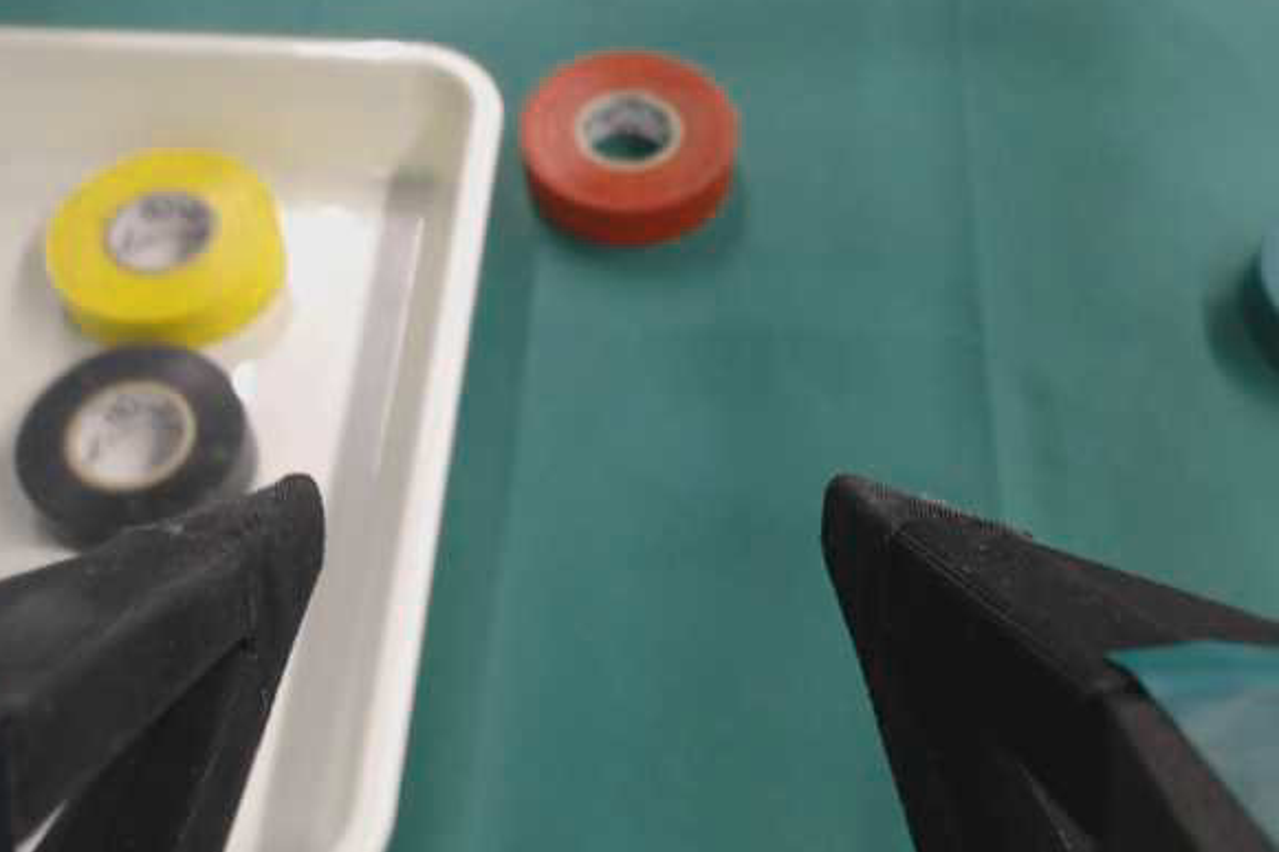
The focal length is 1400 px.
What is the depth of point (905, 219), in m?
0.48
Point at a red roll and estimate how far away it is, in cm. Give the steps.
Location: (630, 128)
Edge pixels: (522, 148), (734, 148)
Apparent span = 734 - 522 = 212 px
Physical span ≈ 7.2 cm
Depth = focal length · physical span / apparent span = 1400 · 7.2 / 212 = 47.5 cm
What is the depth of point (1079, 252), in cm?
47.3
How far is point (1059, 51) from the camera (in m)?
0.52
